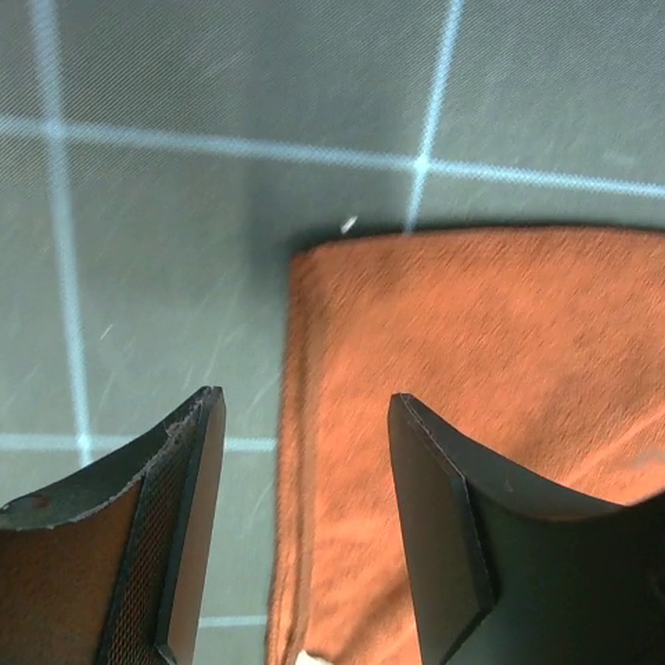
The forward distance from the fingertips along the gripper's pointing direction to the rust-brown towel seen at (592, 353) is four centimetres.
The lateral move that lines the hand up with the rust-brown towel is ten centimetres right.
